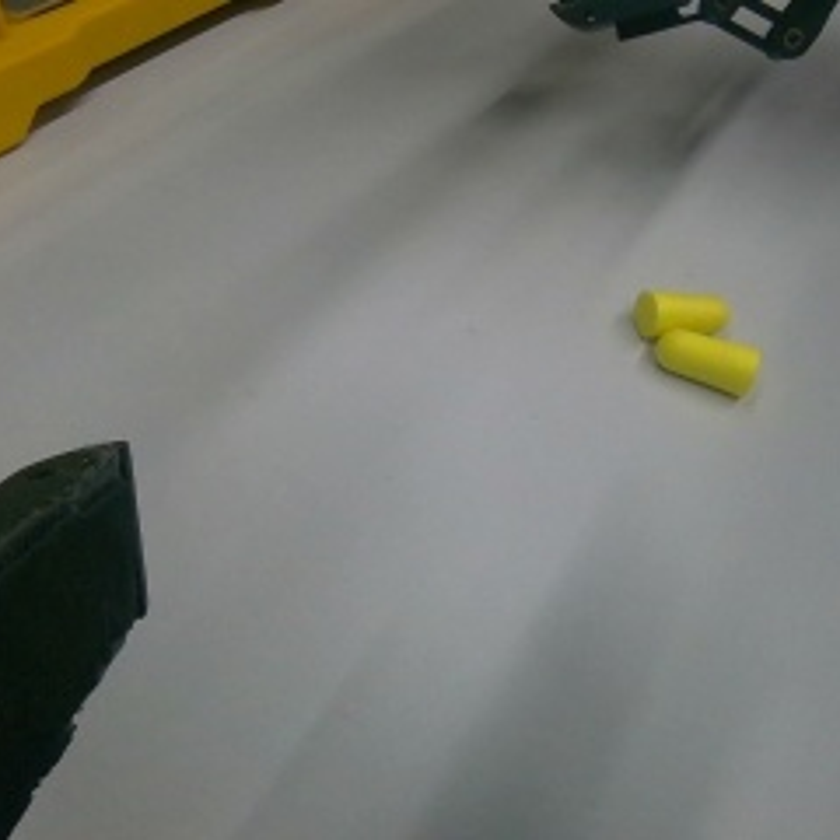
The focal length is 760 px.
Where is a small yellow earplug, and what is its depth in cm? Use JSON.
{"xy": [705, 358], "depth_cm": 19.0}
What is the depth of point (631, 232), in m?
0.235
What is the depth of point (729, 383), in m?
0.190
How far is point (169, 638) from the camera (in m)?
0.142
